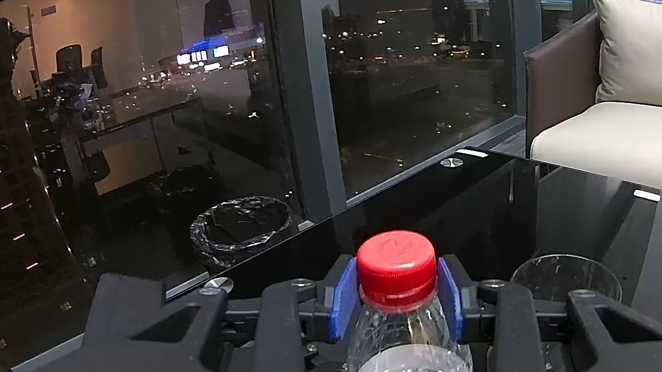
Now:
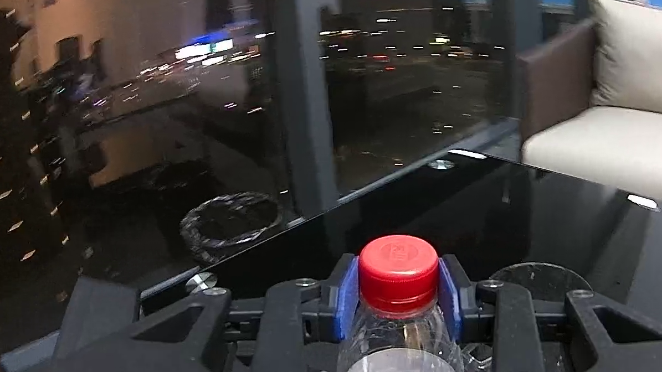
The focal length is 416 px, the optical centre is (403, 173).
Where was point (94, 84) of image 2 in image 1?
[95, 92]
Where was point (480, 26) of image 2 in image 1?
[480, 24]
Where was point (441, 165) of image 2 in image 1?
[450, 163]
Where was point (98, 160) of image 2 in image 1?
[102, 168]
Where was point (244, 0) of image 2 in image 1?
[244, 4]
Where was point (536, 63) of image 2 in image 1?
[541, 60]
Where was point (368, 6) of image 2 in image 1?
[368, 8]
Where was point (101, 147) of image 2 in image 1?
[105, 155]
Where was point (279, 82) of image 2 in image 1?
[282, 86]
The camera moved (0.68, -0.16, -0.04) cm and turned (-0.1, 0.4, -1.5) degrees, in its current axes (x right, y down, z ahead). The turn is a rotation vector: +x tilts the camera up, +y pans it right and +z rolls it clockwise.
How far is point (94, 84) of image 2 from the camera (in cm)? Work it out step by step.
Match in image 1: (95, 92)
Lens distortion: too large to triangulate
Depth ≈ 87.3 cm
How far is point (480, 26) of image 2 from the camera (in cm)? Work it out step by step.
Match in image 1: (480, 24)
Lens distortion: too large to triangulate
Depth ≈ 192.1 cm
